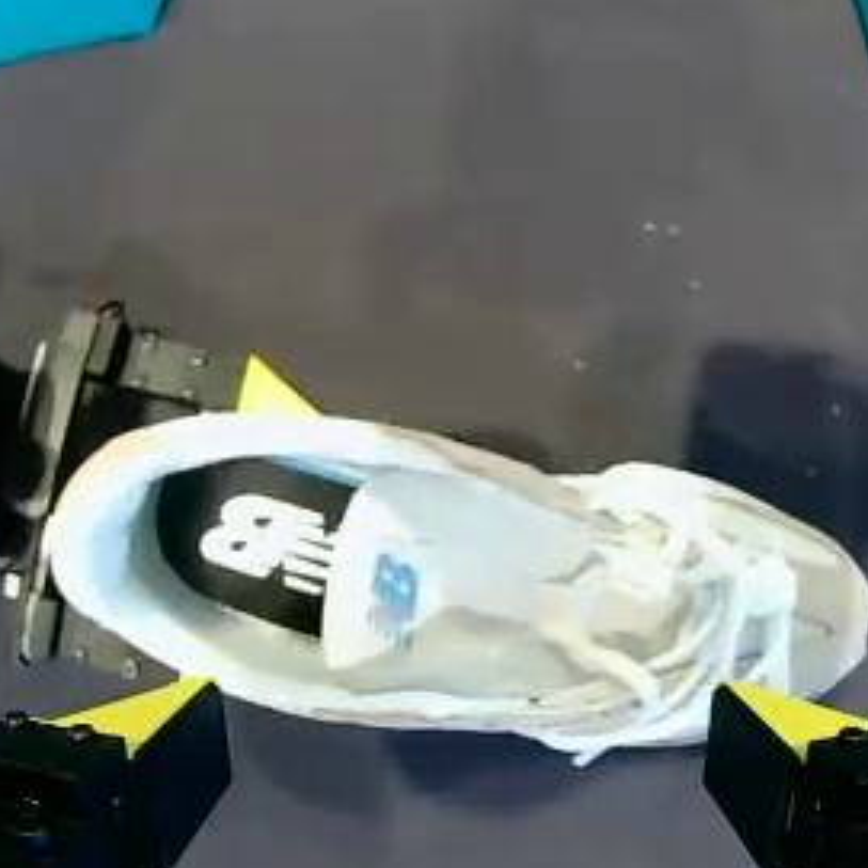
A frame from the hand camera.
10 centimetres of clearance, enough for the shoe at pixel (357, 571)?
Yep.
